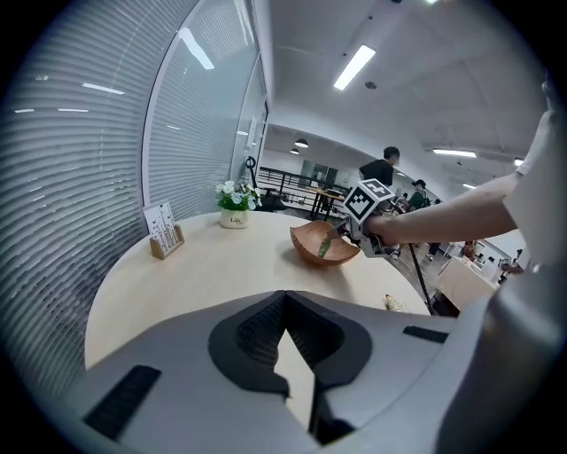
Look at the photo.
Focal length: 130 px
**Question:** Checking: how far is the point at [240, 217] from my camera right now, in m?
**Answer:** 0.521 m

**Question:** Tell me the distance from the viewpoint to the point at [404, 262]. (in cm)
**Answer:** 215.3 cm

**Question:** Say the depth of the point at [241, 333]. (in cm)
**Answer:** 5.7 cm

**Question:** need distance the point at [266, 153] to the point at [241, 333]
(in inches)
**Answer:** 176.3 in

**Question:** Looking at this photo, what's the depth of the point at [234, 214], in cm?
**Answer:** 50.5 cm

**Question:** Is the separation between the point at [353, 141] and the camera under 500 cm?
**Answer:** yep

